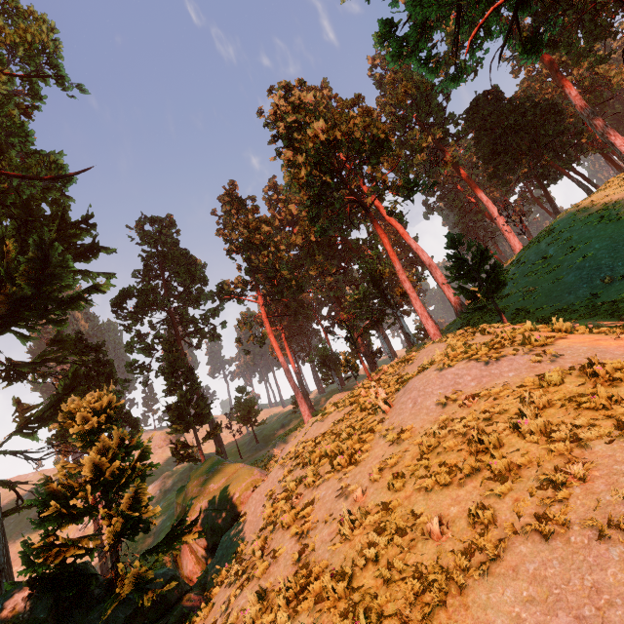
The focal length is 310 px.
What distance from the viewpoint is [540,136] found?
38250 millimetres

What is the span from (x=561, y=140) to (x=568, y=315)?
120 ft

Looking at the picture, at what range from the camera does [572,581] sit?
3.53m

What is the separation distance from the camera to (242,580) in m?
8.25

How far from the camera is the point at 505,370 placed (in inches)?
325

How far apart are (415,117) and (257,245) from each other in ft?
107

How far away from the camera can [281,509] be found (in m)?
9.59

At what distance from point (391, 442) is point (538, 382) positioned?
12.4 feet

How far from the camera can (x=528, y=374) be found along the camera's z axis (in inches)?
302

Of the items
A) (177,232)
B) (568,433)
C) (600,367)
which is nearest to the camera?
(568,433)

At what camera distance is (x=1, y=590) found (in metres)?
11.0

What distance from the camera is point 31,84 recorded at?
26672mm

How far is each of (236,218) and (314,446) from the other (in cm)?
3250

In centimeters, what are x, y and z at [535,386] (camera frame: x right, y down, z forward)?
(507, 169, 707)

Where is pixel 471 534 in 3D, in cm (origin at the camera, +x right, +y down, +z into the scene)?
(240, 335, 469)

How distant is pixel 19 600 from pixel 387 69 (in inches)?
2735

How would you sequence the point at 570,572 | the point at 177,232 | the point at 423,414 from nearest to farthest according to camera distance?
the point at 570,572, the point at 423,414, the point at 177,232

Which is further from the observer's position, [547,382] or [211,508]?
[211,508]

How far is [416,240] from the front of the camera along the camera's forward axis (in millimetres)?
57875

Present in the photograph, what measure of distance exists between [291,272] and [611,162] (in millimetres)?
54187

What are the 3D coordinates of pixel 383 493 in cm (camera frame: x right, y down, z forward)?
(153, 387, 664)

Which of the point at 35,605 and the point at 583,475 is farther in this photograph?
the point at 35,605

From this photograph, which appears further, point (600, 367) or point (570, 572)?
point (600, 367)
